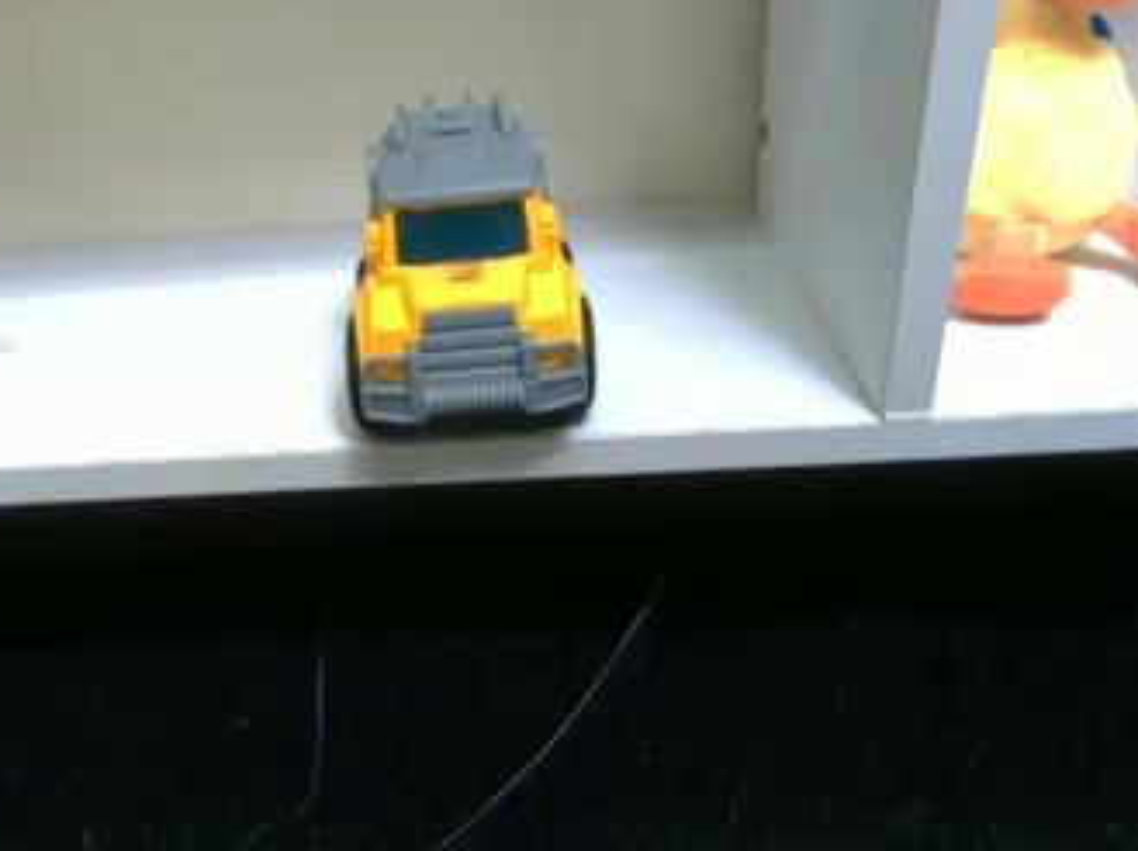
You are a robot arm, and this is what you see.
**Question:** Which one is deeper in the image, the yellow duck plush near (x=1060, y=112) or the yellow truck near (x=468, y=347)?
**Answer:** The yellow duck plush.

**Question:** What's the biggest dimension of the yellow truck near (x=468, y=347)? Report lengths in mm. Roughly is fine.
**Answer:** 83 millimeters.

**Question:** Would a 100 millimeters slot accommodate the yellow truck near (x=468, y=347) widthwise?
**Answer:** Yes.

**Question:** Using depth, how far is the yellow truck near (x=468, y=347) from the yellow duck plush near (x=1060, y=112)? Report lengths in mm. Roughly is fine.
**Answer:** 197 millimeters.

